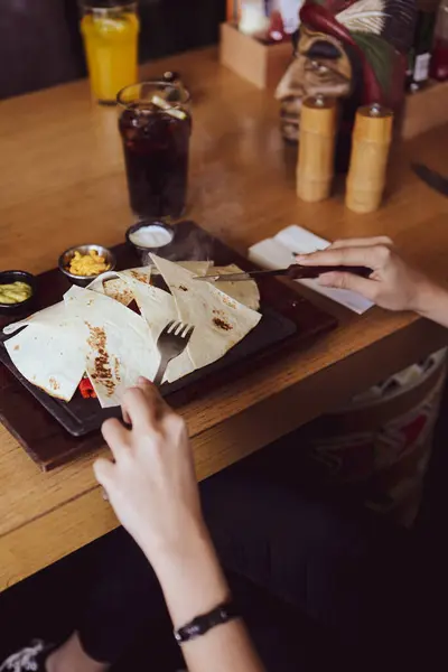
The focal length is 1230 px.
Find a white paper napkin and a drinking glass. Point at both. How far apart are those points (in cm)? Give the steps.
White paper napkin: pixel (304, 245), depth ≈ 138.4 cm
Drinking glass: pixel (156, 147), depth ≈ 138.6 cm
Gap in the image plane ≈ 19.9 cm
Depth gap = 138.6 − 138.4 = 0.2 cm
Total distance = √(gap in the image plane² + depth gap²) = √(19.9² + 0.2²) = 19.9 cm
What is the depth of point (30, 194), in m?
1.479
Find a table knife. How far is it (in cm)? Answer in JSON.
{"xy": [286, 272], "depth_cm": 126.1}
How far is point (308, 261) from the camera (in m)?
1.262
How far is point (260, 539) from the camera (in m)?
1.340
